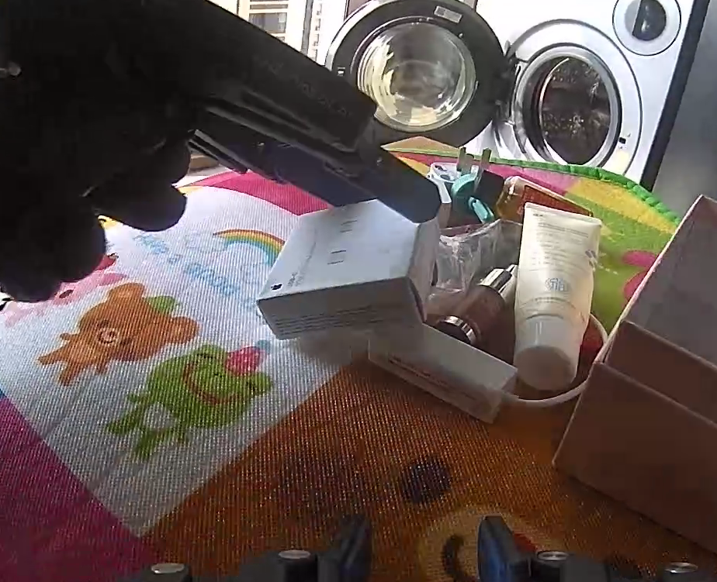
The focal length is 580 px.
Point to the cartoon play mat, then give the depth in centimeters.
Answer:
(27,451), 18.6 centimeters

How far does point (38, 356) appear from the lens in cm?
23.0

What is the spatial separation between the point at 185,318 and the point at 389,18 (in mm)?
1435

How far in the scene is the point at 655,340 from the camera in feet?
0.535

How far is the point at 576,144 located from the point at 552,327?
1.402 metres

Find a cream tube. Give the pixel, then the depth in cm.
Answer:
(555, 280), 26.1 cm

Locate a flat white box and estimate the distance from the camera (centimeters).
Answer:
(442,366), 22.5 centimeters

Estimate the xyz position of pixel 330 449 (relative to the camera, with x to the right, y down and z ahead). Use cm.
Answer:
(-1.1, 5.6, 20.3)

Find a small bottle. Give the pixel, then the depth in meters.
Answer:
(485, 304), 0.259 meters

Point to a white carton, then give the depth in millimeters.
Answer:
[353,277], 215 millimeters

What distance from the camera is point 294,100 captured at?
170 millimetres

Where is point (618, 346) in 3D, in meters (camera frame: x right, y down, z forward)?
(0.082, 0.016, 0.171)

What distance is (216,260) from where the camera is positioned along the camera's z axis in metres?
0.303

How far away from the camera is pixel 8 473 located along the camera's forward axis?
0.176 meters

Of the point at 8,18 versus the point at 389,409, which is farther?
the point at 389,409

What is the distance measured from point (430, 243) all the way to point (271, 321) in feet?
0.233

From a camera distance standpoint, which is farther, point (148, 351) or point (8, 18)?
point (148, 351)

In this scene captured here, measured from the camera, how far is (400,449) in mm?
205

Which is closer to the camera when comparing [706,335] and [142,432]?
[142,432]

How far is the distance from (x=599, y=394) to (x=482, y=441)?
5.3cm

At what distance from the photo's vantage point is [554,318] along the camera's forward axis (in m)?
0.238

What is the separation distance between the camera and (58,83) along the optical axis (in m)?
0.148
